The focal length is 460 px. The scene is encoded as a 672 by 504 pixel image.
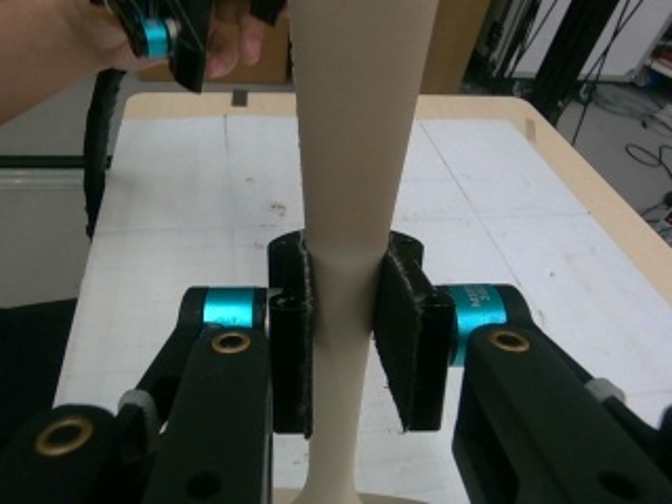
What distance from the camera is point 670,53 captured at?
112.64 inches

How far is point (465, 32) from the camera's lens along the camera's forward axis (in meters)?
2.25

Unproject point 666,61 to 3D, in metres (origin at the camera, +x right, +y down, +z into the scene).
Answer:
(1.905, -1.103, 2.820)

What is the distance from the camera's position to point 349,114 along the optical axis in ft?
0.22

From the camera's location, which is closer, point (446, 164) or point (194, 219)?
point (194, 219)

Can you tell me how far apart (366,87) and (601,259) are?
0.48 m

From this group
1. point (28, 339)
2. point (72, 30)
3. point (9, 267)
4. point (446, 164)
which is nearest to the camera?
point (72, 30)

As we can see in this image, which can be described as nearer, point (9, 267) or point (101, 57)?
point (101, 57)

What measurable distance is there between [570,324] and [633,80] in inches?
122.52

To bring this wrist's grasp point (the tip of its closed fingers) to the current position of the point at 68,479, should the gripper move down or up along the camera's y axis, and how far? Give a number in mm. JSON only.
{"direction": "down", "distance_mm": 17}

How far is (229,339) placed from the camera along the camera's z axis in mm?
69

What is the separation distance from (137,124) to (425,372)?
0.55 meters

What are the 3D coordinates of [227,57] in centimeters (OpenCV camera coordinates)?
(-6.7, -12.0, 27.6)

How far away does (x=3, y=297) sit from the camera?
1.08 m

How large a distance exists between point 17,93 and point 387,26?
0.35 m

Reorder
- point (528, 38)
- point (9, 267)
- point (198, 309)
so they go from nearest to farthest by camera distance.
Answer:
point (198, 309) → point (9, 267) → point (528, 38)

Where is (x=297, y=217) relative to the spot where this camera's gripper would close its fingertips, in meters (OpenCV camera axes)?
(-0.037, -0.041, 0.337)

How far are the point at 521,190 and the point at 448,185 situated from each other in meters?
0.09

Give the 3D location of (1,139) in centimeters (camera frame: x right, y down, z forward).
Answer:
(-122.4, -41.2, 155.2)

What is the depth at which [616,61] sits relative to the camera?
2.67 metres

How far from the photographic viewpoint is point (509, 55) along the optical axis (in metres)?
1.38

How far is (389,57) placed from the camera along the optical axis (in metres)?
0.06

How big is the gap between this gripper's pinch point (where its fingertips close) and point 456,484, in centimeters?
23.7

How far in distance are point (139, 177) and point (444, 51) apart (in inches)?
84.69

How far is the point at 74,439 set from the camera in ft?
0.17

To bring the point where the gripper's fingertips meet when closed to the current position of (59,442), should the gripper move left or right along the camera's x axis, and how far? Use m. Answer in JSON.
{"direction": "left", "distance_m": 0.031}

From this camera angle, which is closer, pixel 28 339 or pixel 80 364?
pixel 80 364
